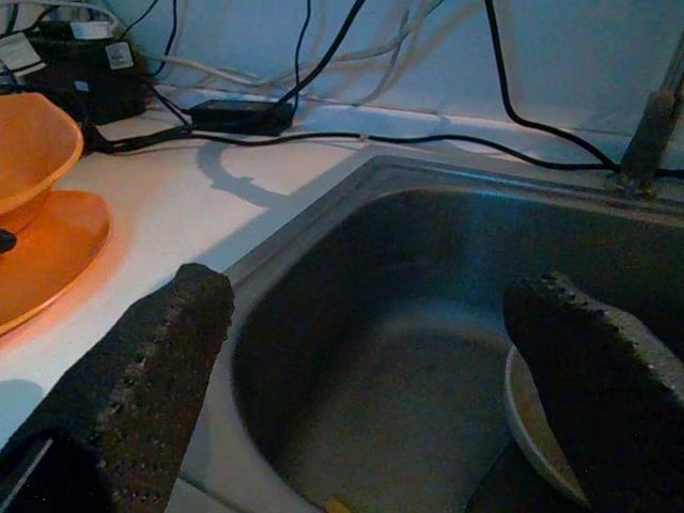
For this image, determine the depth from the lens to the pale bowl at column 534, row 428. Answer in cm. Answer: 32.8
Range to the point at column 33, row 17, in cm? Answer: 63.6
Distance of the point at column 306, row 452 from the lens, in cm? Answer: 36.5
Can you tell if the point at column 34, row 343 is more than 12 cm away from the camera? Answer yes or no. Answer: Yes
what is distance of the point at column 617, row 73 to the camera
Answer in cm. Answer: 41.7
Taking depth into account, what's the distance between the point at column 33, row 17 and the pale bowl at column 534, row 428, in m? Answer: 0.836
